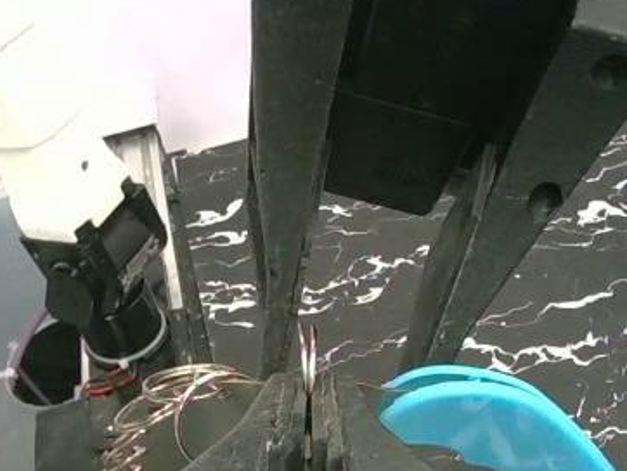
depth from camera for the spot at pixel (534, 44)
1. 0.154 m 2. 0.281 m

1

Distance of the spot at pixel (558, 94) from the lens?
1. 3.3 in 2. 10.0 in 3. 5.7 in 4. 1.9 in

3

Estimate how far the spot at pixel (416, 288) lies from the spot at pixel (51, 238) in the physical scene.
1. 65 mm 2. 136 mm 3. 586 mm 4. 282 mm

4

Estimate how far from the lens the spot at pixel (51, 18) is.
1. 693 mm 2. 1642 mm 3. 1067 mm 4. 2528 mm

1

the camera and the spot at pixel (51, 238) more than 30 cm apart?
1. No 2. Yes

2

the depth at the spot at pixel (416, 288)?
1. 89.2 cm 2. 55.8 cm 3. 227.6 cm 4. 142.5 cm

2

